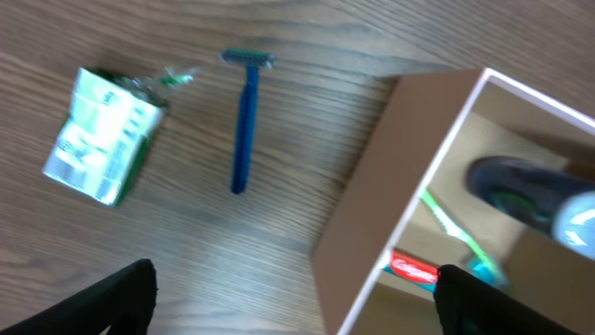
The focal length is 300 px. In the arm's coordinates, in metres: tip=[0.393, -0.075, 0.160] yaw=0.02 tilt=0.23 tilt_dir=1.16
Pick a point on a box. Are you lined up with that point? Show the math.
Box: pixel (463, 115)
Spot straight below the gripper: (277, 161)
Gap right in the image ≈ 0.092 m
Gap up in the image ≈ 0.046 m
Image right, in the arm's axes = (cos(yaw), sin(yaw)) = (cos(0.02), sin(0.02)) = (1.000, 0.020)
Image up, in the arm's axes = (-sin(yaw), cos(yaw)) = (-0.020, 1.000)
Move = gap right × image right + gap up × image up = 0.092 × (1.000, 0.020) + 0.046 × (-0.020, 1.000) = (0.091, 0.048) m
New position = tip + move = (0.393, -0.075) + (0.091, 0.048) = (0.484, -0.027) m
Distance to move = √(0.091² + 0.048²) = 0.103 m
Lined up (within 0.02 m)? 0.103 ≥ 0.02, so no
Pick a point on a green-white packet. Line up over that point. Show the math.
Green-white packet: pixel (118, 103)
Spot straight below the gripper: (277, 161)
Gap right in the image ≈ -0.111 m
Gap up in the image ≈ 0.048 m
Image right, in the arm's axes = (cos(yaw), sin(yaw)) = (cos(0.02), sin(0.02)) = (1.000, 0.020)
Image up, in the arm's axes = (-sin(yaw), cos(yaw)) = (-0.020, 1.000)
Move = gap right × image right + gap up × image up = -0.111 × (1.000, 0.020) + 0.048 × (-0.020, 1.000) = (-0.112, 0.046) m
New position = tip + move = (0.393, -0.075) + (-0.112, 0.046) = (0.281, -0.029) m
Distance to move = √((-0.112)² + 0.046²) = 0.121 m
Lined up before the move (within 0.02 m)? 0.121 ≥ 0.02, so no
